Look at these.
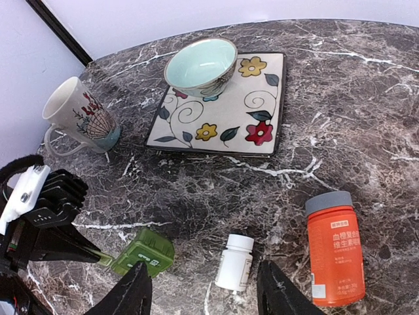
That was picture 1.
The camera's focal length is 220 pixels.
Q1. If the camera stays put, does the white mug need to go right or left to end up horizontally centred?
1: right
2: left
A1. 1

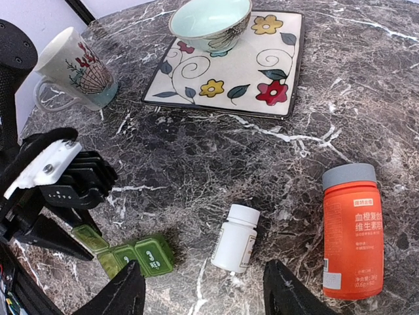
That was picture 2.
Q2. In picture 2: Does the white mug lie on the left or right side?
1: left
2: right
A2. 1

